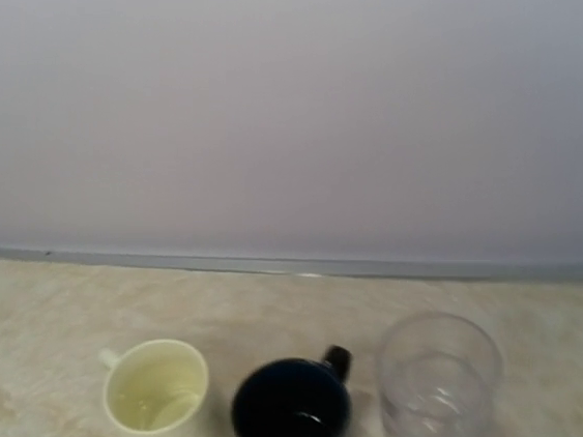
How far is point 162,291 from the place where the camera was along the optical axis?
0.603 metres

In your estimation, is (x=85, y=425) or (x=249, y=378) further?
(x=85, y=425)

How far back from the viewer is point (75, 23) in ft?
1.569

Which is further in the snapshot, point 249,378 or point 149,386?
point 149,386

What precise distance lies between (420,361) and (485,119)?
0.245 meters

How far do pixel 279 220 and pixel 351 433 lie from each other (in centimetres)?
25.6

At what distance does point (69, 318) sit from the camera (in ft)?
1.923

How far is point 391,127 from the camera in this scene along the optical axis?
0.507m

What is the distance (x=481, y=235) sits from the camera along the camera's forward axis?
22.73 inches

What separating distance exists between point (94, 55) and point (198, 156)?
0.151 meters

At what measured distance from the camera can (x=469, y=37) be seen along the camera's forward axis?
43.5 centimetres

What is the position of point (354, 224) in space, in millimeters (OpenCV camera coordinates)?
(71, 6, 593)

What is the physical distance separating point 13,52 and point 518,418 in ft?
2.014

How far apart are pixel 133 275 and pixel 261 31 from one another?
0.336 m

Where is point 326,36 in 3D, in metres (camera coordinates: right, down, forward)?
(0.031, -0.161, 0.456)

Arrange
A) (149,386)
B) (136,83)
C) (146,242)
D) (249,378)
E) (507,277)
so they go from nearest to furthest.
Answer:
(249,378)
(149,386)
(136,83)
(507,277)
(146,242)

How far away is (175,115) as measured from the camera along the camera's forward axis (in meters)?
0.533

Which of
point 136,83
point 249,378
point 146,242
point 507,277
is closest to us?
point 249,378

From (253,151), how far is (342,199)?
0.110 meters

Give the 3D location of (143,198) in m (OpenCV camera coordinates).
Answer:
(-0.175, -0.024, 0.614)

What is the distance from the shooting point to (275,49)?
47.1cm

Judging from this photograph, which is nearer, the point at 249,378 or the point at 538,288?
the point at 249,378

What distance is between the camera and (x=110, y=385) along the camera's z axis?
41.3 centimetres
